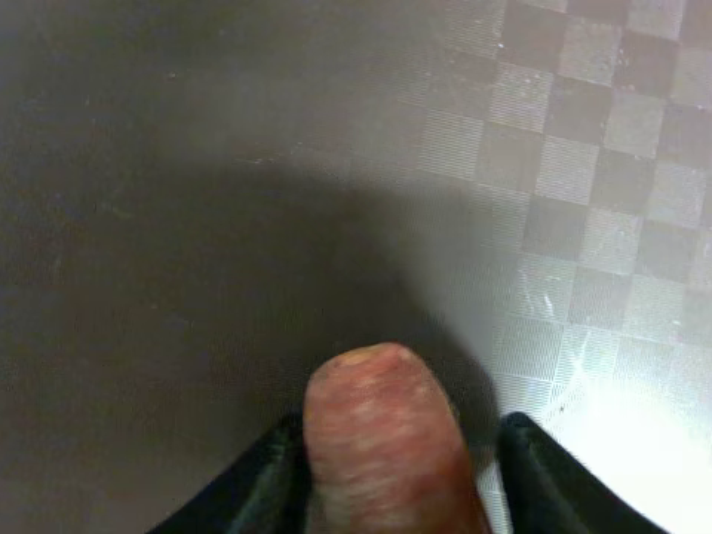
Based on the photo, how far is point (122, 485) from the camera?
9.9 cm

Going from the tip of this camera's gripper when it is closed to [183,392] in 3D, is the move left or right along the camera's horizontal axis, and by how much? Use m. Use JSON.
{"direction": "left", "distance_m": 0.042}

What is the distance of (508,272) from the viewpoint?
9.7cm

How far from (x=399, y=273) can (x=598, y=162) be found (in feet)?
0.155

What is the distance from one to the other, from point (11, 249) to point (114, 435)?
1.61 inches

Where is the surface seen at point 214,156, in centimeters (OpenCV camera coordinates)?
(-2.7, -2.2, 9.7)

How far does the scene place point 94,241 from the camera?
3.85 inches

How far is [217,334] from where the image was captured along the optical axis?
9.8cm

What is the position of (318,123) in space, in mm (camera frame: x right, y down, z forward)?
(-7, -28, 96)

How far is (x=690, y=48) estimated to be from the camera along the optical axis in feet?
0.310

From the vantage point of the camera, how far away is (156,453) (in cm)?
9.9

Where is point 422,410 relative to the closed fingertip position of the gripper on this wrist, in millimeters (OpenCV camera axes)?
(3, -10, -16)

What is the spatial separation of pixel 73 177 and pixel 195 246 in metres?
0.026

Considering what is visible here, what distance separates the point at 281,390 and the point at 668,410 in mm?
82

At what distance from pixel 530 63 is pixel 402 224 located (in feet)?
0.138

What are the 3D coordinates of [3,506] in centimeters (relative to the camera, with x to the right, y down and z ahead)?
(-6.8, 4.7, 10.0)

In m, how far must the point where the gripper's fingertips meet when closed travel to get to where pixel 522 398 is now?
0.028

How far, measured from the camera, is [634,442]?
9.7 cm

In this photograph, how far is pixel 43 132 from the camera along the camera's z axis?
0.319 ft

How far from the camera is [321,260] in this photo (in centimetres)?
9.7

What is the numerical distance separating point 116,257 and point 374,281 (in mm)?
50
